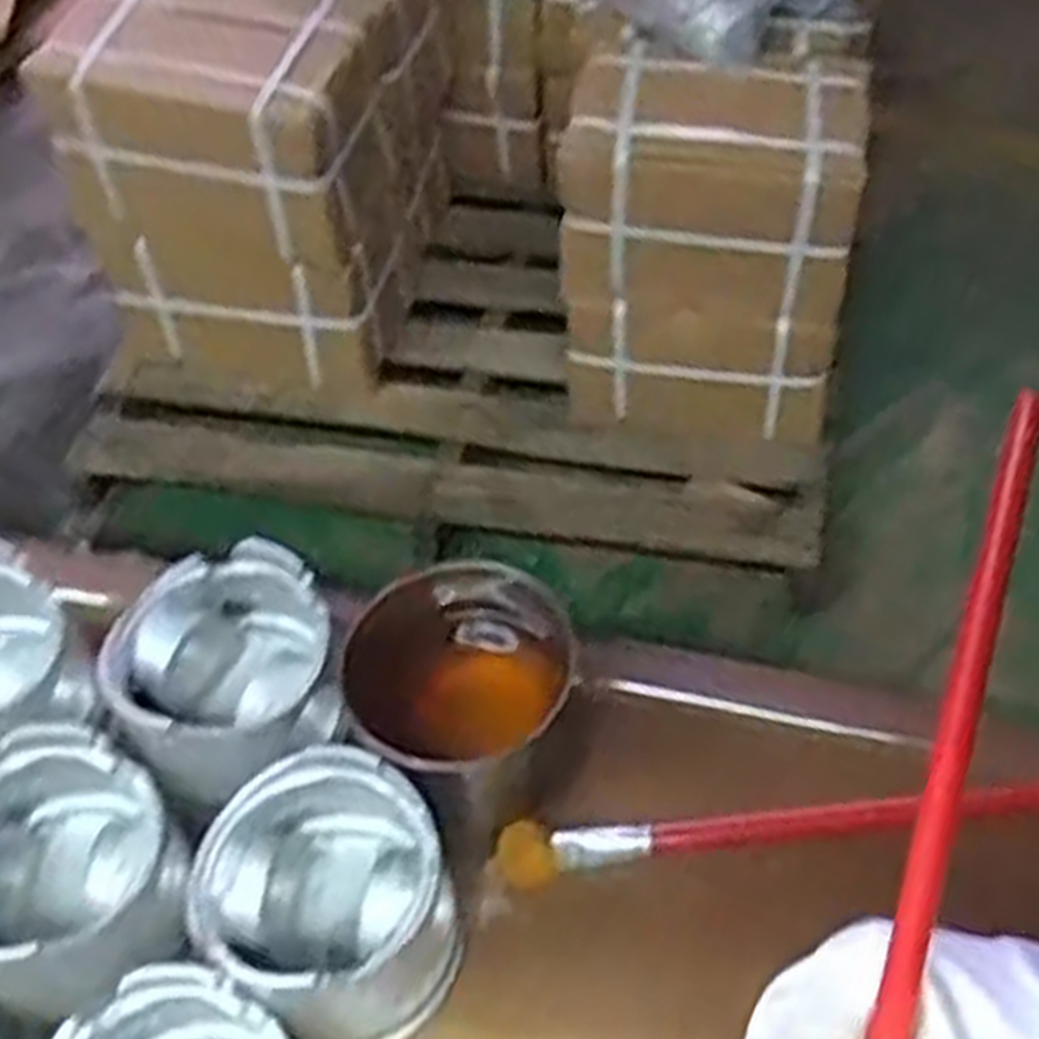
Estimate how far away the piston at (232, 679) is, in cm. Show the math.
Opposite edges: (122, 736), (327, 598)
Actual size ~ 10.7 cm
Size in the image = sqrt((327 - 122)**2 + (736 - 598)**2) = 247 px
Focal length ~ 1320 px
Depth = focal length * actual size / size in the image = 1320 * 10.7 / 247 = 57.2 cm
